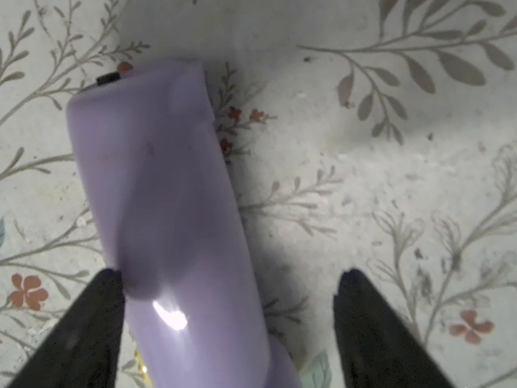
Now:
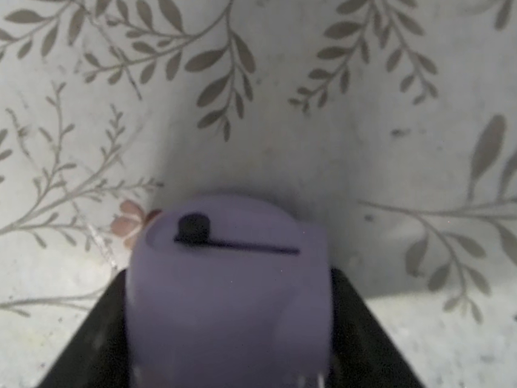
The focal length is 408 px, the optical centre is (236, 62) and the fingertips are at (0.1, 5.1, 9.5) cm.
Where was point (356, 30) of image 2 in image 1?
out of view
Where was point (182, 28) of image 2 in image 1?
out of view
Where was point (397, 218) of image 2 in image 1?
[328, 57]
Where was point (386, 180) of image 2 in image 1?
[317, 26]
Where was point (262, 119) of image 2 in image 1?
out of view
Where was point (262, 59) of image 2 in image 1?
out of view
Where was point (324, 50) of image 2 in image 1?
out of view
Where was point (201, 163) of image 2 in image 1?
[177, 25]
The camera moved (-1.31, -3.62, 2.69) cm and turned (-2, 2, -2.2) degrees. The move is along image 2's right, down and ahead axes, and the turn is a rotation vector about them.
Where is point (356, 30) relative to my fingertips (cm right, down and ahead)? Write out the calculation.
Match in image 1: out of view, so can't triangulate
Depth by eye ~ 8.0 cm
Right of the camera = (x - centre x) * depth / focal length = (356 - 236) * 8.0 / 408 = 2.4 cm
Down from the camera = (y - centre y) * depth / focal length = (30 - 62) * 8.0 / 408 = -0.6 cm
Offset = (right, down, depth) - fingertips = (2.4, -0.6, 8.0) - (0.1, 5.1, 9.5) = (2.3, -5.7, -1.5) cm
Between the fingers? no
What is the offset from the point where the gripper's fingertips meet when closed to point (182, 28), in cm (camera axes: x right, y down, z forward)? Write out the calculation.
Match in image 1: out of view, so can't triangulate
Depth by eye ~ 8.4 cm
Right of the camera = (x - centre x) * depth / focal length = (182 - 236) * 8.4 / 408 = -1.1 cm
Down from the camera = (y - centre y) * depth / focal length = (28 - 62) * 8.4 / 408 = -0.7 cm
Offset = (right, down, depth) - fingertips = (-1.1, -0.7, 8.4) - (0.1, 5.1, 9.5) = (-1.2, -5.8, -1.1) cm
Between the fingers? no
